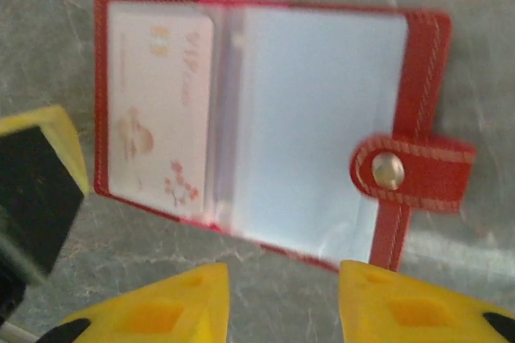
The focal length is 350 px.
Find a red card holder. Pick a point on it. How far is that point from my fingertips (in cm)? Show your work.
Where the fingertips would meet: pixel (282, 276), depth ≈ 9.3 cm
Red card holder: pixel (268, 124), depth ≈ 14.3 cm
Forward = object depth − fingertip depth = 14.3 − 9.3 = 5.0 cm
Right of the fingertips ≈ -0.5 cm
Down from the fingertips ≈ -4.3 cm
Total distance = √(forward² + right² + down²) = √(5.0² + (-0.5)² + (-4.3)²) = 6.6 cm
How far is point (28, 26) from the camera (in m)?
0.198
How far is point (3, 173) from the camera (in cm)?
11.1
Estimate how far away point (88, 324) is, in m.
0.063
